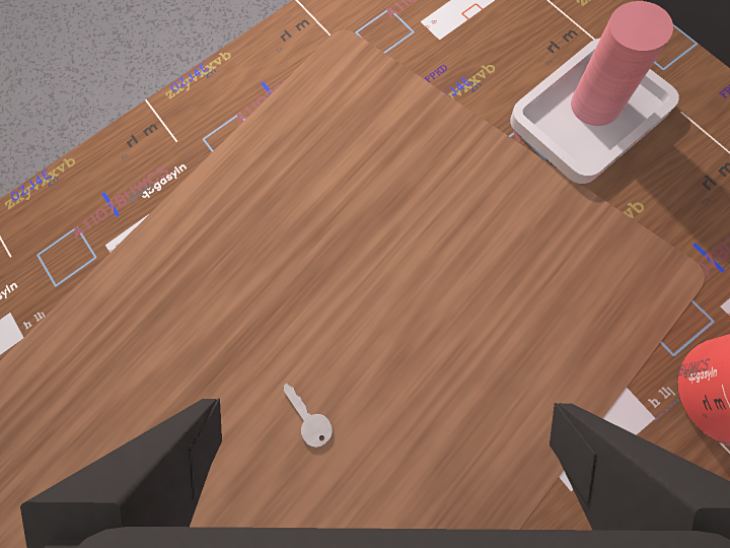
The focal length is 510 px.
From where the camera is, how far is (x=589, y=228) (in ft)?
1.29

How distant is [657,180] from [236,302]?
347 mm

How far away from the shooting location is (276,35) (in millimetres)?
475

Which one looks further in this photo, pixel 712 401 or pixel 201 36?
pixel 201 36

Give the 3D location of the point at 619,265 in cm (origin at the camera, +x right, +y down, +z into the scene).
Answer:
(19.3, -0.7, 38.3)

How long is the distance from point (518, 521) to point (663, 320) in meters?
0.18

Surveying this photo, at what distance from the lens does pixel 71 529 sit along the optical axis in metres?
0.09

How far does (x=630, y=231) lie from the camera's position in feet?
1.28

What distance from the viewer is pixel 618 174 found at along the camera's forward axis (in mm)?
405

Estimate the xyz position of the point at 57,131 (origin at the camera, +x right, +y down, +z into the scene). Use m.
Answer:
(-0.840, -0.389, 1.385)

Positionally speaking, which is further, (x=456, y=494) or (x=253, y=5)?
(x=253, y=5)

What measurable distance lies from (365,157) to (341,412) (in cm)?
20.8

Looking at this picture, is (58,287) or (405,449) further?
(58,287)

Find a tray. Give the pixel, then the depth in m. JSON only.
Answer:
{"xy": [579, 138], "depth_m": 0.413}

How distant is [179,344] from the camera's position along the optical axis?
397 millimetres

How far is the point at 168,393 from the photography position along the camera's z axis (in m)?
0.39

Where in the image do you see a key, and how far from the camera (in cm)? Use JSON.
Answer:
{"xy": [310, 422], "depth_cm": 36.7}

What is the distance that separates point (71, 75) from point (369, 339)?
1.48m

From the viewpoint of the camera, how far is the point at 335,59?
0.46 meters

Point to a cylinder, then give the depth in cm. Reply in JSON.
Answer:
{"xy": [621, 61], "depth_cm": 34.5}
